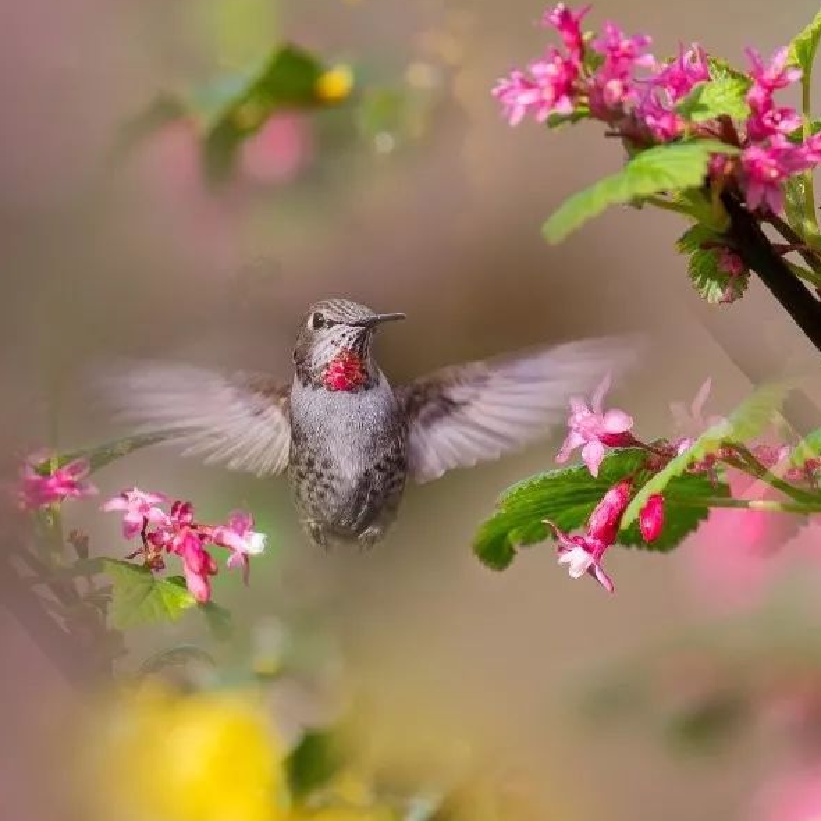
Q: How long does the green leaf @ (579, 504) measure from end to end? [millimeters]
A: 49 mm
